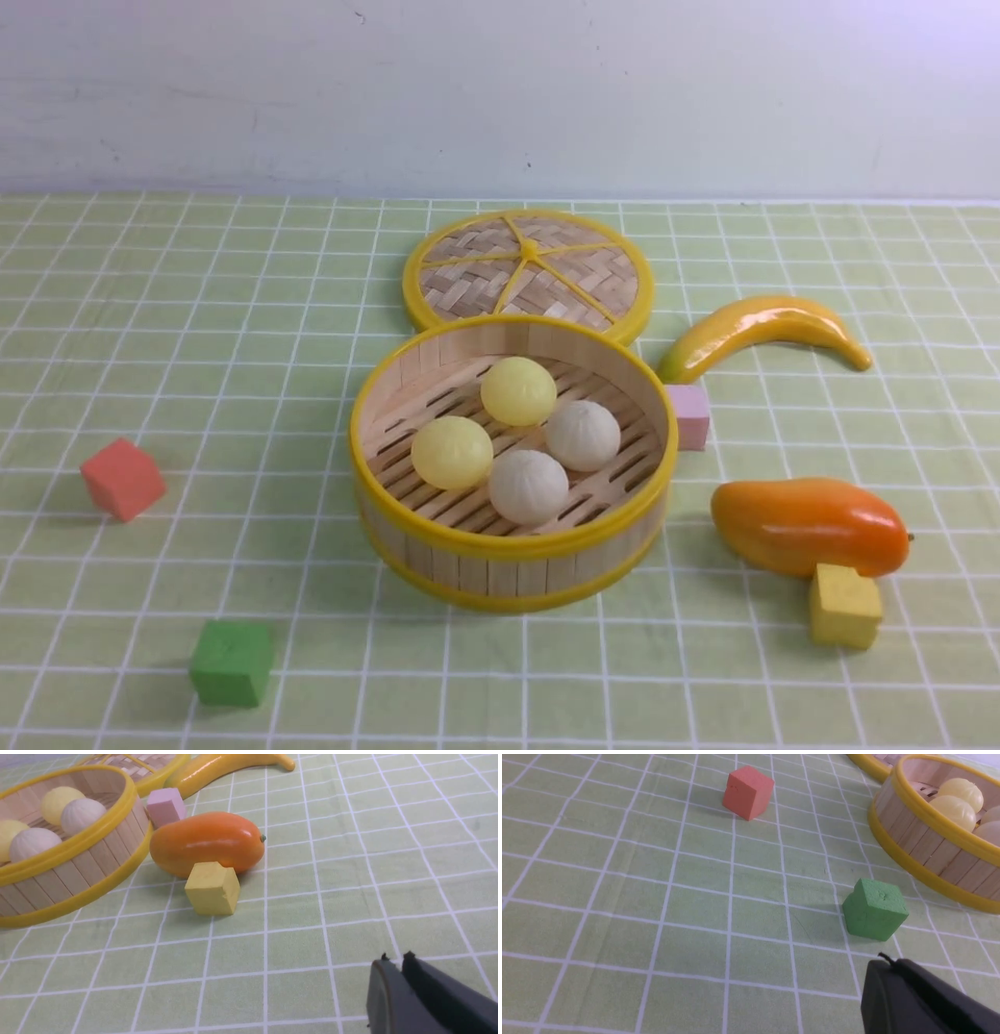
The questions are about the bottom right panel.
The green cube at pixel (x=874, y=914) less wide than 2 cm?
No.

From the camera, how far is the green cube at pixel (x=874, y=914)? A rough figure will do.
About 27 cm.

distance camera the basket at pixel (x=930, y=855)
A rough figure will do.
About 36 cm.

